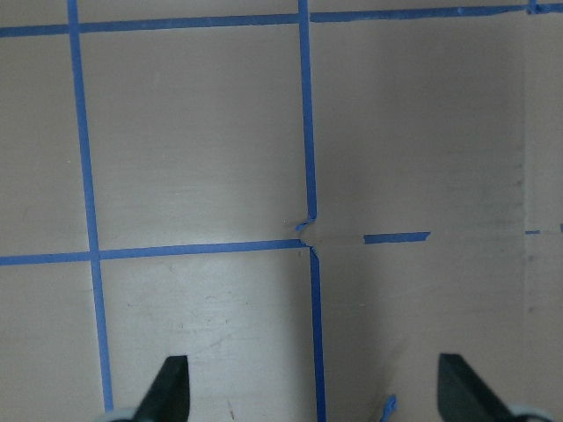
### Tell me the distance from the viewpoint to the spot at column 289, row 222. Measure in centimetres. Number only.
45.3

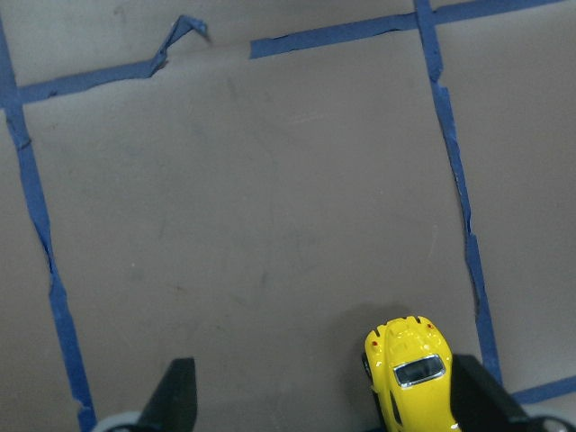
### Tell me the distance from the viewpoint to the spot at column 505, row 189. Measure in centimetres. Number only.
25.0

